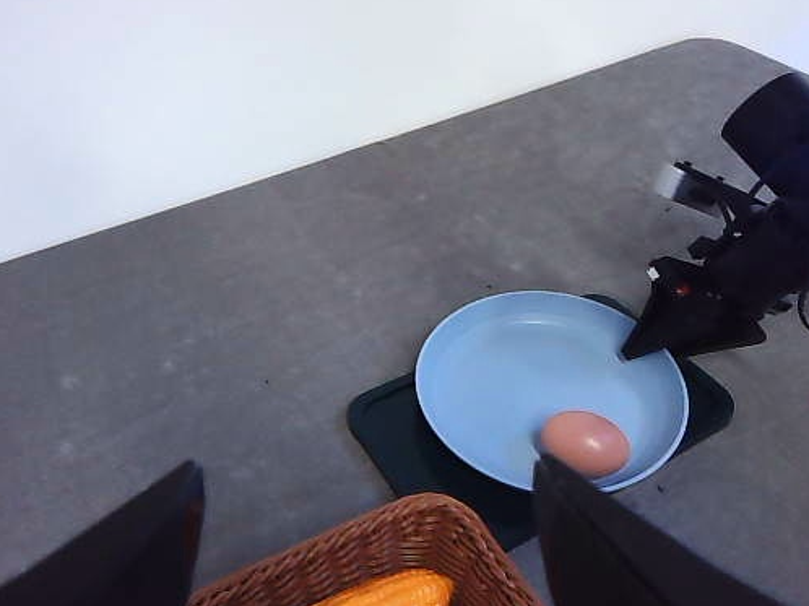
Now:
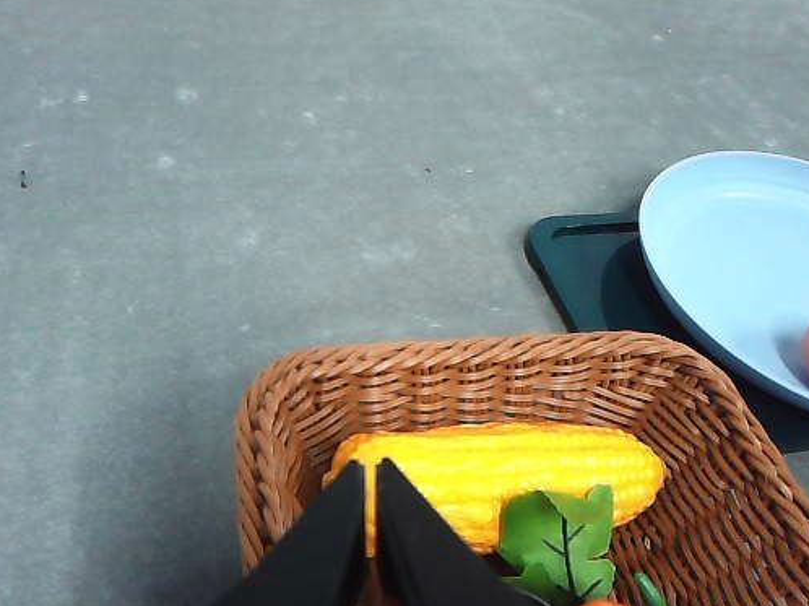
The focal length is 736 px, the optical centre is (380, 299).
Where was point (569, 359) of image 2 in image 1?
[371, 532]
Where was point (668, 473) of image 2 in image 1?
[456, 585]
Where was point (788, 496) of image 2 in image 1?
[513, 588]
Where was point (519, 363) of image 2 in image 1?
[337, 548]
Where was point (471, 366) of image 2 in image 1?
[306, 563]
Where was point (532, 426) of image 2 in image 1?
[353, 593]
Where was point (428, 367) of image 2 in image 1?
[276, 576]
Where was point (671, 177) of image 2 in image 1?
[438, 337]
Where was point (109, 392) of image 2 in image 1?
out of view
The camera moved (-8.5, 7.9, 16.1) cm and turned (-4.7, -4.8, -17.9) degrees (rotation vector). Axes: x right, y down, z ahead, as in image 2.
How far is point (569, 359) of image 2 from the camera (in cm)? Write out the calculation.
Match in image 1: (371, 532)
Lens distortion: small
Without the rotation = (371, 532) rotated by (4.7, 4.8, 17.9) degrees = (371, 464)
Shift in x = 371 − 569 = -198 px
Pixels from centre = 371 − 380 = -9 px
Depth = (focal length × move right − pixels from centre × move ahead) / shift = (736 × (-8.5) − (-9) × 16.1) / (-198) = (-6256 − (-144.9)) / (-198) = -6111.1 / (-198) = 30.9 cm
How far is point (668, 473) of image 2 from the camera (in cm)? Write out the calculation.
Match in image 1: (456, 585)
Lens distortion: small
Without the rotation = (456, 585) rotated by (4.7, 4.8, 17.9) degrees = (434, 539)
Shift in x = 434 − 668 = -234 px
Pixels from centre = 434 − 380 = 54 px
Depth = (focal length × move right − pixels from centre × move ahead) / shift = (736 × (-8.5) − 54 × 16.1) / (-234) = (-6256 − 869.4) / (-234) = -7125.4 / (-234) = 30.5 cm
